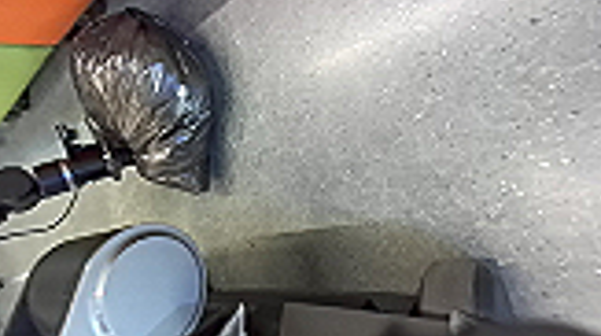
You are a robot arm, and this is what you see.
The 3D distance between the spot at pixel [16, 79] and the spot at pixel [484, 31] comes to 1.050 metres.
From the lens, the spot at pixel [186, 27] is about 0.636 metres away.
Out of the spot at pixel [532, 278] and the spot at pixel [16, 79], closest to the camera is the spot at pixel [532, 278].
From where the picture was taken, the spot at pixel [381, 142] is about 0.461 metres away.
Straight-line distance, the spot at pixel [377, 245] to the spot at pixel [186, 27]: 0.528 metres.
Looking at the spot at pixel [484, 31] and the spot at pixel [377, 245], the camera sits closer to the spot at pixel [484, 31].
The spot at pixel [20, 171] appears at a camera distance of 0.576 metres.
